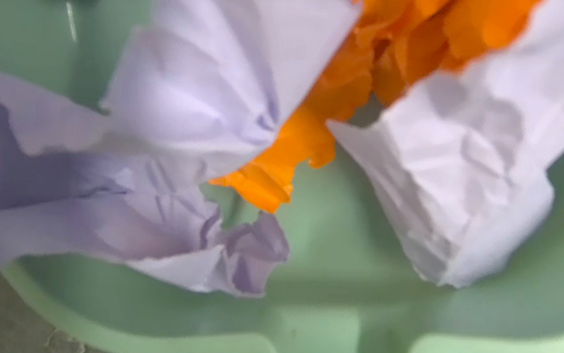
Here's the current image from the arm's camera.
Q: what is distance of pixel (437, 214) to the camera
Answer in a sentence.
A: The photo places pixel (437, 214) at a depth of 0.08 m.
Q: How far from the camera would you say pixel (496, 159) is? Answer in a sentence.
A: Pixel (496, 159) appears at a camera distance of 0.07 m.
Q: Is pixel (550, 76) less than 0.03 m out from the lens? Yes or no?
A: no
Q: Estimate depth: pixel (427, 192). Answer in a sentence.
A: Pixel (427, 192) appears at a camera distance of 0.08 m.
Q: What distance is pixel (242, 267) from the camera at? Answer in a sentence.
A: In this image, the depth of pixel (242, 267) is roughly 0.10 m.
